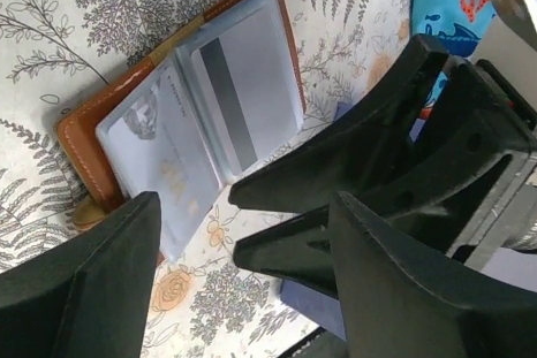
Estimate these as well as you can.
Prompt: What lateral offset separates the card holder at (x=76, y=127) from the gripper's fingertips in centimetres? Format: JSON Count right as positive.
Response: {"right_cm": -7.3}

Prompt: how far forward along the approach axis is the card holder at (x=76, y=127) relative to the finger tips
Give it in centimetres. Format: JSON
Response: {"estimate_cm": 5.4}

